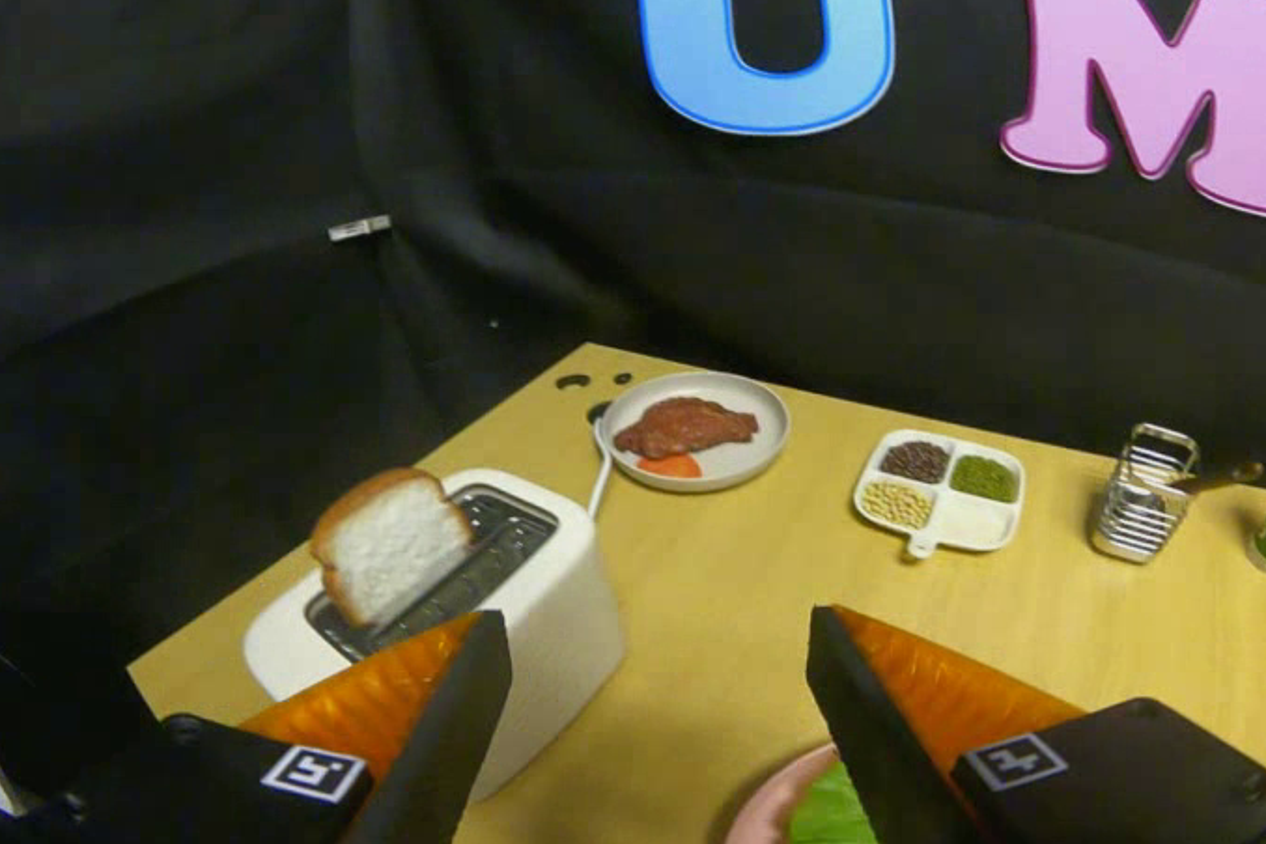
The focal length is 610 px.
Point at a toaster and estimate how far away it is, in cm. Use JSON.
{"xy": [557, 600], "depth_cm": 29.4}
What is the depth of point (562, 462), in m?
0.652
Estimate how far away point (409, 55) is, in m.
0.762
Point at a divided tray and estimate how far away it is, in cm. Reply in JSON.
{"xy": [947, 527], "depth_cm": 48.2}
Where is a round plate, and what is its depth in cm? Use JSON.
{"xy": [762, 406], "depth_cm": 69.6}
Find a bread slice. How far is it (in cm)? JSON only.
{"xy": [387, 544], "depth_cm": 26.9}
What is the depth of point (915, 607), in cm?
42.2
